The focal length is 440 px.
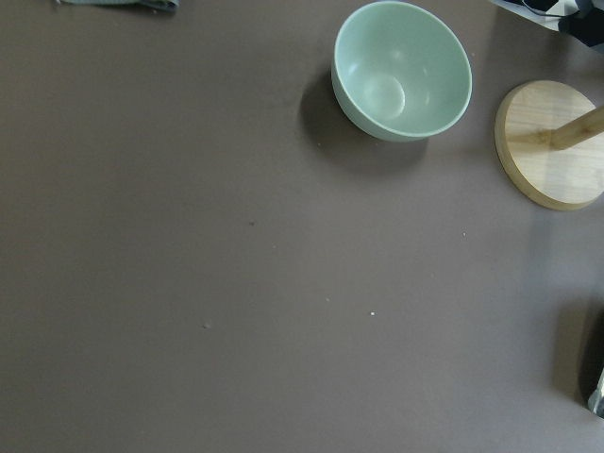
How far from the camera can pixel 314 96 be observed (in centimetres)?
42.3

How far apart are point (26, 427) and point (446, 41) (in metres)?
0.470

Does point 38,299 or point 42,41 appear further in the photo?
point 42,41

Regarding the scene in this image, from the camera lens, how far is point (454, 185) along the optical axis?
440mm

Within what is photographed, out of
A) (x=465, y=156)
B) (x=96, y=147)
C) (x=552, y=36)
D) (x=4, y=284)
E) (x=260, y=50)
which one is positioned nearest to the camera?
(x=4, y=284)

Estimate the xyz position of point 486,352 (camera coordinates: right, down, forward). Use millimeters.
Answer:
(172, 120, 409)

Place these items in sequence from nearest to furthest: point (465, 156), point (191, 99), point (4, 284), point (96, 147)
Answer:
point (4, 284)
point (96, 147)
point (191, 99)
point (465, 156)

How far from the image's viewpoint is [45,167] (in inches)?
13.79

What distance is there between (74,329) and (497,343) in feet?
1.211

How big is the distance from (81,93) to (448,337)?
38.9 cm

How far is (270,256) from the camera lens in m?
0.379

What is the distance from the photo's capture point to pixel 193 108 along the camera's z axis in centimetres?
39.1

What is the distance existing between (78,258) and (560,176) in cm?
47.0

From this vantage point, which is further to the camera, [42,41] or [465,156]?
[465,156]

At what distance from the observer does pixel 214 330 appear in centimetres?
35.5

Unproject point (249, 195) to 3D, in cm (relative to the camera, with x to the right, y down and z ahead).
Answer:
(-4.7, -2.6, 38.7)

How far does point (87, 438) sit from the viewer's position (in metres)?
0.317

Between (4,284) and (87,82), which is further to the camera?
(87,82)

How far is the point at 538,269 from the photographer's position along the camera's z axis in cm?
44.3

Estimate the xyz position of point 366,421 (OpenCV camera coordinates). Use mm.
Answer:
(54, 166, 368)

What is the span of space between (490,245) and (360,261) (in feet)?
0.457

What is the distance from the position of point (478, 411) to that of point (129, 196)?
36.0 cm

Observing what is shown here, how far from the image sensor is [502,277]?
0.431m
